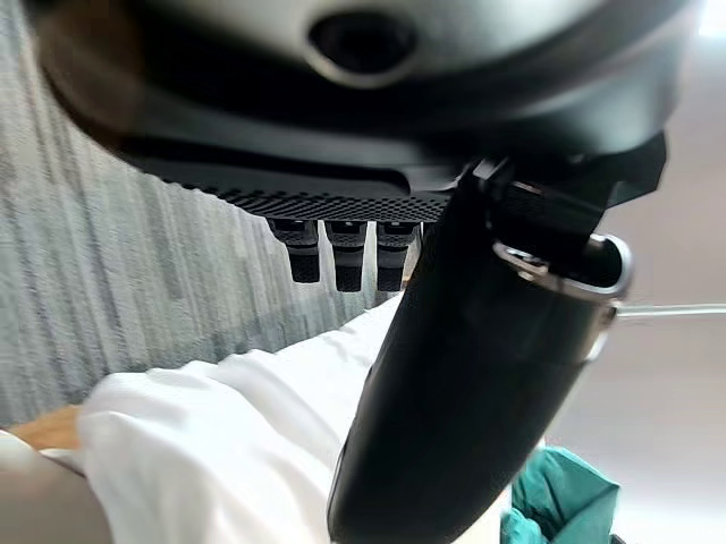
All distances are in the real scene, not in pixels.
Please give distance of the spot at x=191, y=28 from the spot at x=447, y=39.
3.0 centimetres
Who's closer to the camera, the spot at x=462, y=484 or the spot at x=447, y=39?
the spot at x=447, y=39
how far is it the spot at x=462, y=484 to the spot at x=13, y=142
78.9 centimetres
Which sits in front relative to the camera, the spot at x=191, y=28 or the spot at x=353, y=195?
the spot at x=191, y=28
Which one's nearer, the spot at x=79, y=141 or the spot at x=13, y=142?
the spot at x=13, y=142
